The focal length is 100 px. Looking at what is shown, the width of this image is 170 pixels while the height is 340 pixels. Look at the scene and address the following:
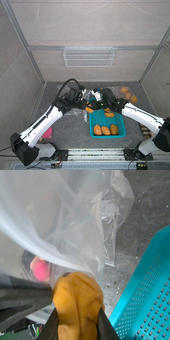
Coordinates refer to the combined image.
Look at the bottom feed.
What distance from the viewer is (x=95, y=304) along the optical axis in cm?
8.2

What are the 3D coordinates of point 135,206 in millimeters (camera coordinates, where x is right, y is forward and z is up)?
(153, 306, 138)

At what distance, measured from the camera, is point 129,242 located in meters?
0.296

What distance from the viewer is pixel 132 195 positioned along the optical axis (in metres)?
0.316

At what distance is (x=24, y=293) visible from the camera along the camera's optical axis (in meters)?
0.068

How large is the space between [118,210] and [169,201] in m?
0.126

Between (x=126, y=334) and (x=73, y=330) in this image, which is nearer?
(x=73, y=330)

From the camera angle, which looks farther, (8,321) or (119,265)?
(119,265)

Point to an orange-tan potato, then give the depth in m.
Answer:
(76, 295), 0.080 m

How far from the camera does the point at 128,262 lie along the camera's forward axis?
286 mm

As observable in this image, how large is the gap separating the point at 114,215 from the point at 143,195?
93mm

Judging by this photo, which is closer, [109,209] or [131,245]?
[131,245]

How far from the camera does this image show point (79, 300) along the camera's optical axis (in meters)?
0.079

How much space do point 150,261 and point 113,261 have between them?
134 millimetres

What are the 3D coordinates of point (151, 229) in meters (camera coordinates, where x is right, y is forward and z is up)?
(0.175, 0.272, 0.063)

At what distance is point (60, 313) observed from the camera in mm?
77

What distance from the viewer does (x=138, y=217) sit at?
0.296 meters

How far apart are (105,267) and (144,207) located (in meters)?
0.196
